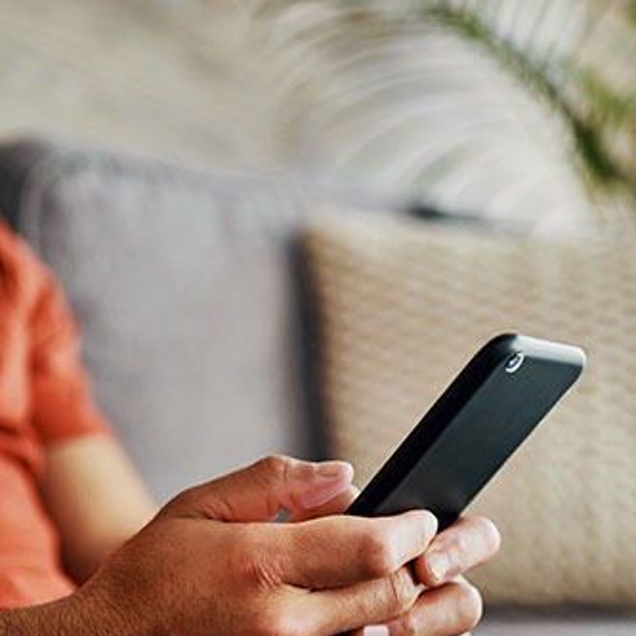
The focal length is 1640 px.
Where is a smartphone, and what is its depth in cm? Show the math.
Pixel: (472, 428)
Edge pixels: (350, 514), (564, 344)
Apparent size = √((564 − 350)² + (514 − 344)²) = 273 px
Physical size ≈ 10.0 cm
Distance = focal length × physical size / apparent size = 1640 × 10.0 / 273 = 60.1 cm
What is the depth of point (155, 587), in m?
0.59
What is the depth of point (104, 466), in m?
0.82
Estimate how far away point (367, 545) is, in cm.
58.1
